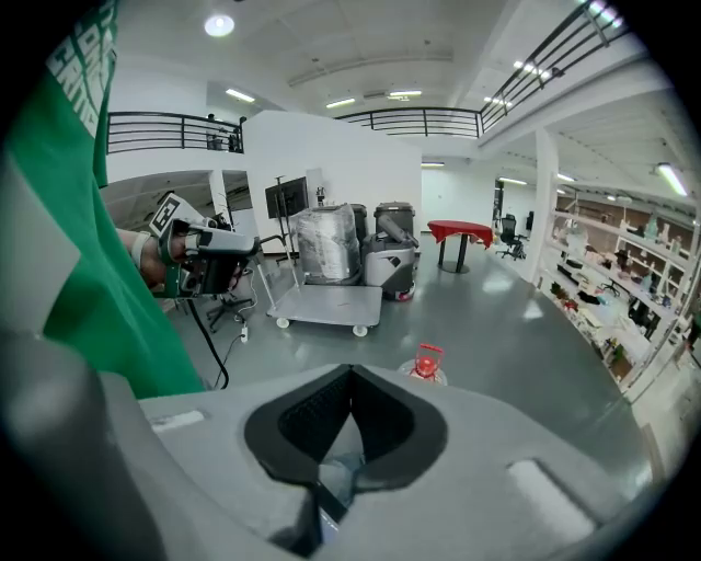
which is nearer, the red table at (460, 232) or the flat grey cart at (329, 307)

flat grey cart

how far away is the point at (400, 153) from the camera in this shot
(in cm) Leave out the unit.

242.0

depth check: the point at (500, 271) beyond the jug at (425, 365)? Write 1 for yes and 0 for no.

1

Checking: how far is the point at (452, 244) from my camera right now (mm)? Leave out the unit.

3830

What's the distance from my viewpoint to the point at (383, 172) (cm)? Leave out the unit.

264.5

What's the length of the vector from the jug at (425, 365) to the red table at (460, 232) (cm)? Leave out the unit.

212.5

